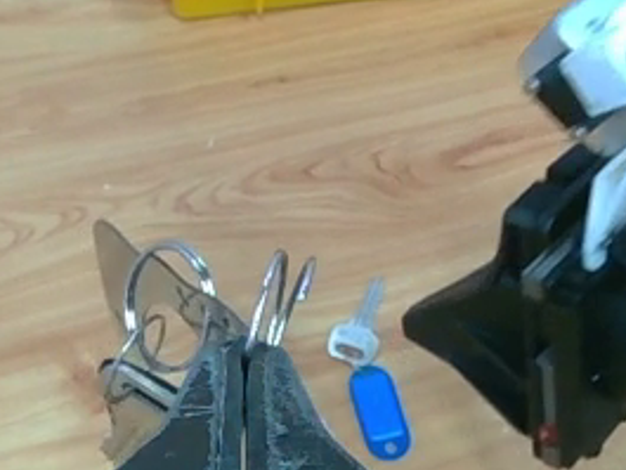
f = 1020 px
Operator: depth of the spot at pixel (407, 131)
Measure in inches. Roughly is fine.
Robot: Roughly 23 in from the viewpoint.
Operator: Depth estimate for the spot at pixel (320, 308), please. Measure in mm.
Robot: Maybe 527 mm.
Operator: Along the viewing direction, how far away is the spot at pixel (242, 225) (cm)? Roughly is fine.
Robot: The spot at pixel (242, 225) sits about 55 cm away.
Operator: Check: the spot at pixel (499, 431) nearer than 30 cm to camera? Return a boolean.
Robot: false
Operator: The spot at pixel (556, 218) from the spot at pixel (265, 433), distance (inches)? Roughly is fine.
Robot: My estimate is 9 in.
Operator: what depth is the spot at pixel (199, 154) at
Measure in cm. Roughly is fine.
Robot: Estimated at 57 cm.
